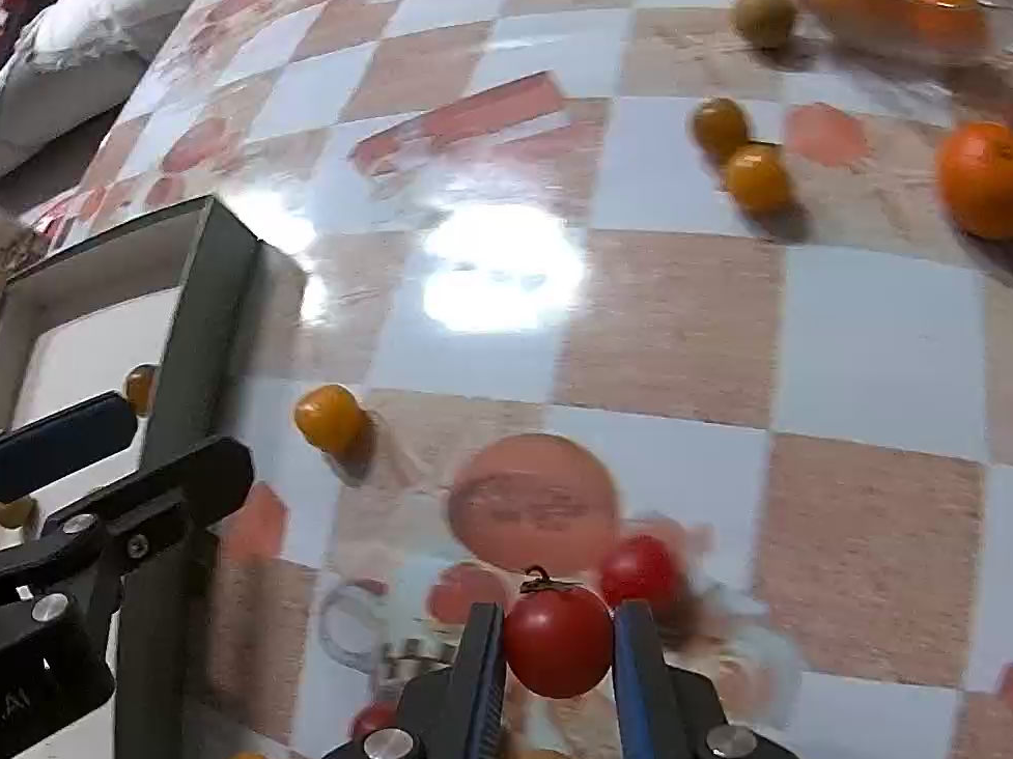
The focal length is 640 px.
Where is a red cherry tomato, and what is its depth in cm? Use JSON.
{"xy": [556, 638], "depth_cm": 11.0}
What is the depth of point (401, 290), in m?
0.217
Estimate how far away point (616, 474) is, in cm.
18.0
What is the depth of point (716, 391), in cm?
17.8
